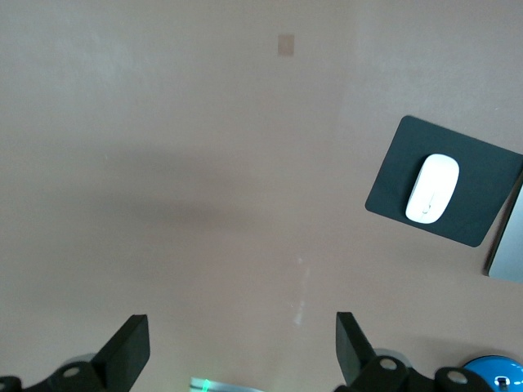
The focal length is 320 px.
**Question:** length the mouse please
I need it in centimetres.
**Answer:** 10.8 centimeters

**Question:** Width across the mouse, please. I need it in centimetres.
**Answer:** 6.0 centimeters

